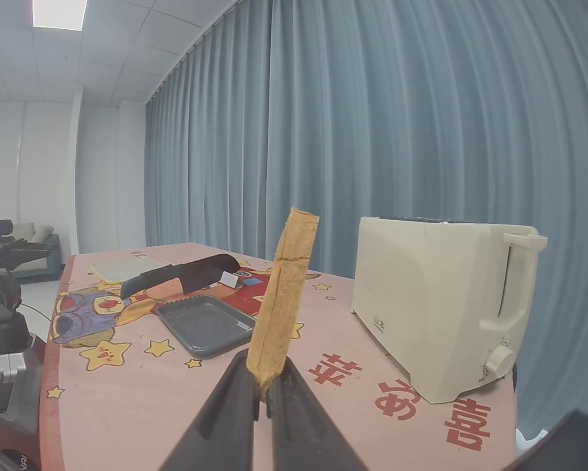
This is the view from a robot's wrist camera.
- farther from viewpoint the spot at pixel column 175, row 146 vs the spot at pixel column 87, row 375: the spot at pixel column 175, row 146
- farther one between the spot at pixel column 212, row 313 and the spot at pixel column 86, row 211: the spot at pixel column 86, row 211
- depth reading for the spot at pixel column 134, row 57: 1.89 metres
- the spot at pixel column 106, row 231 camera distance: 2.96 metres
- Euclidean the spot at pixel column 141, row 156–the spot at pixel column 87, row 375: 4.12 metres
- the spot at pixel column 141, row 156 depth estimate: 3.19 metres
- the spot at pixel column 175, row 146 → the spot at pixel column 106, row 231 length: 2.09 metres
